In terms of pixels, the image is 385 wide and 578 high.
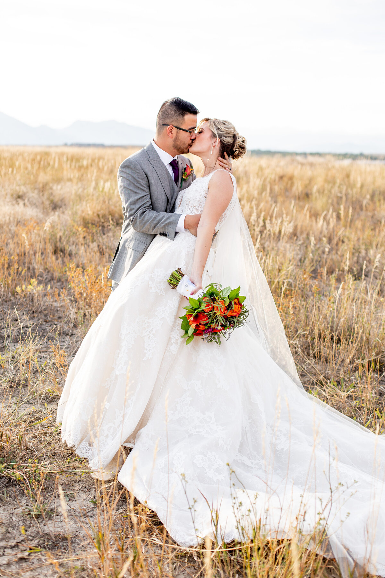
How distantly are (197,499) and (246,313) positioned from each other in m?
1.30

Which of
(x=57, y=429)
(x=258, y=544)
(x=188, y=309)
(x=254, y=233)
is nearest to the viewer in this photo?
(x=258, y=544)

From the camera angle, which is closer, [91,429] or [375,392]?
[91,429]

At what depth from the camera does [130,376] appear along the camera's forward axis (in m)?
2.36

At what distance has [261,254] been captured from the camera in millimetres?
4254

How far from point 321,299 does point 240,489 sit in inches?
111

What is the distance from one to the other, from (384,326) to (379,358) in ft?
1.14

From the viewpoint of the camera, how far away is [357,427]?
8.64ft

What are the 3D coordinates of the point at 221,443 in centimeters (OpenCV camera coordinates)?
(16, 86, 219)

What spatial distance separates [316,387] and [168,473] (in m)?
1.90

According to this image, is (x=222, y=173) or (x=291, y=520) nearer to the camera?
(x=291, y=520)

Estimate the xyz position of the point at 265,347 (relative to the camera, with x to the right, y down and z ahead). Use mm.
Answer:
(535, 433, 2910)

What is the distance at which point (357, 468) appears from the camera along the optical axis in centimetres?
226

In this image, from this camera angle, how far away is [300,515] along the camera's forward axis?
5.49 ft

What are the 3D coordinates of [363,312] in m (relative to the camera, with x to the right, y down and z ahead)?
(1.71, 0.24, 3.95)

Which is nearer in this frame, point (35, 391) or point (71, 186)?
point (35, 391)

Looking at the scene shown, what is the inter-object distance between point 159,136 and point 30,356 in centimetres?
195

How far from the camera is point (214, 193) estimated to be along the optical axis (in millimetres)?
2500

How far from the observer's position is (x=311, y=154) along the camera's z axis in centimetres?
3070

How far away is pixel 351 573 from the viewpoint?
1.60m

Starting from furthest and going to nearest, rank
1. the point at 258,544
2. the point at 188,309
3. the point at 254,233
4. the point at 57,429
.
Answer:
the point at 254,233 → the point at 57,429 → the point at 188,309 → the point at 258,544

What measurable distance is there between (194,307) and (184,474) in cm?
86

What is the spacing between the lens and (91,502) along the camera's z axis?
7.12 feet
